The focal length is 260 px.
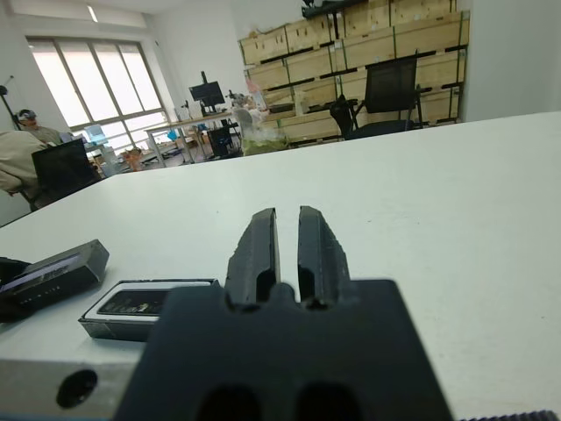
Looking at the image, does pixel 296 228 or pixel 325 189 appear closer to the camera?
pixel 296 228

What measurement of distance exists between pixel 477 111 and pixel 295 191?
231.0 cm

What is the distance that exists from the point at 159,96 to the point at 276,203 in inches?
203.95

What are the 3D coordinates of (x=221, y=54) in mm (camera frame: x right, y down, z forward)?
(-964, -2404, 3660)

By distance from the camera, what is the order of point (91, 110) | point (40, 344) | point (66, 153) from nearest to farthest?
point (40, 344)
point (66, 153)
point (91, 110)

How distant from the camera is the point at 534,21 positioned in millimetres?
1555

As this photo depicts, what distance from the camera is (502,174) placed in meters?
0.325

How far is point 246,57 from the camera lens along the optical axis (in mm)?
2595

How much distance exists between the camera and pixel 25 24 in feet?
9.096

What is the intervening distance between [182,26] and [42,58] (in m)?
1.850

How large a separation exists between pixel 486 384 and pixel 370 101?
2.442 meters

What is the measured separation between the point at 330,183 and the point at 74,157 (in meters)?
2.305

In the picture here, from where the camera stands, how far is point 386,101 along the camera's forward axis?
2.151 m

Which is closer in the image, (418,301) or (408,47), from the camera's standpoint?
(418,301)

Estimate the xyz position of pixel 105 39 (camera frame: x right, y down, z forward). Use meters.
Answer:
(-2.762, -2.795, 3.815)

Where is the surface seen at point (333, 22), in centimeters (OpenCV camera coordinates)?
(37.7, -174.2, 222.0)

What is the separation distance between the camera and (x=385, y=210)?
0.304m

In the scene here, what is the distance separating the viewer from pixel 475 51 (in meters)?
1.844

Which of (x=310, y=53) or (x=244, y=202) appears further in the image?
(x=310, y=53)

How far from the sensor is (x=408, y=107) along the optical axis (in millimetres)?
2096

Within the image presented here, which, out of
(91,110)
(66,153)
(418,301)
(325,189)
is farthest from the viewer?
(91,110)

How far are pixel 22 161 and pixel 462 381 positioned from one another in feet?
8.816

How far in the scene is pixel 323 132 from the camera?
102.68 inches
